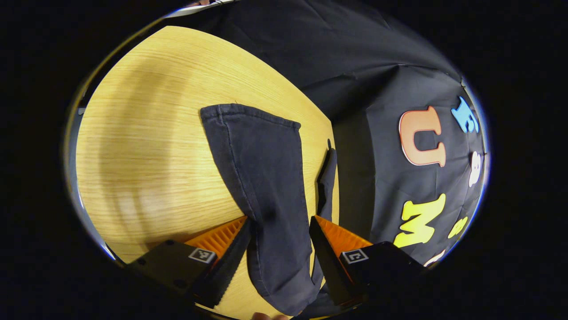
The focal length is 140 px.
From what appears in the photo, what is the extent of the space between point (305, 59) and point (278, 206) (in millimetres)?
676

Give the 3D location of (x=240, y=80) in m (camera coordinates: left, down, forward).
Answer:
(0.056, -0.121, 0.153)

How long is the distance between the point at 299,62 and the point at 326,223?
27.63 inches

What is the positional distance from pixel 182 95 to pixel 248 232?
0.158m

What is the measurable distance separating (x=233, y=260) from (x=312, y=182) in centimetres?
25.9

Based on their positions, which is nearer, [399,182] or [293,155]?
[293,155]

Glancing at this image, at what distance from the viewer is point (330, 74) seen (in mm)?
533

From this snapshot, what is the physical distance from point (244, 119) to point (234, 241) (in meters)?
0.133

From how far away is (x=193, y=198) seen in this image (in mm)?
95

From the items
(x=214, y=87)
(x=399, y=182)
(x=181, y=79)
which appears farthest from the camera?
(x=399, y=182)

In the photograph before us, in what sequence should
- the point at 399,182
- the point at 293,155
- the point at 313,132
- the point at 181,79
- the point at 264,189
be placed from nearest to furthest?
the point at 181,79 → the point at 264,189 → the point at 293,155 → the point at 313,132 → the point at 399,182

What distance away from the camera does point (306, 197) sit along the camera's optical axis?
0.272 metres

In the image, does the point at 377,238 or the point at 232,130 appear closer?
the point at 232,130

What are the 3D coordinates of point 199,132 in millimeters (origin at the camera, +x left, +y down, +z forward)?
(73, -29, 106)

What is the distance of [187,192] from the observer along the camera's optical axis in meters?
0.092

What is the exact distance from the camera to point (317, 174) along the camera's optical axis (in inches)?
13.75

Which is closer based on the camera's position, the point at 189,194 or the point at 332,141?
the point at 189,194

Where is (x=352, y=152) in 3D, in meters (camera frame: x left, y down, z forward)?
(-0.335, -0.051, 0.623)

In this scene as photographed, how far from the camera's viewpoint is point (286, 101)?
260 millimetres

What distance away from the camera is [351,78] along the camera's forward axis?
1.708 ft

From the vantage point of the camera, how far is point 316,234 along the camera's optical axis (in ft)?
0.389

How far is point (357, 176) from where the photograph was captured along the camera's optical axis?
0.612 m

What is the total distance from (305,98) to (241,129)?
0.998ft
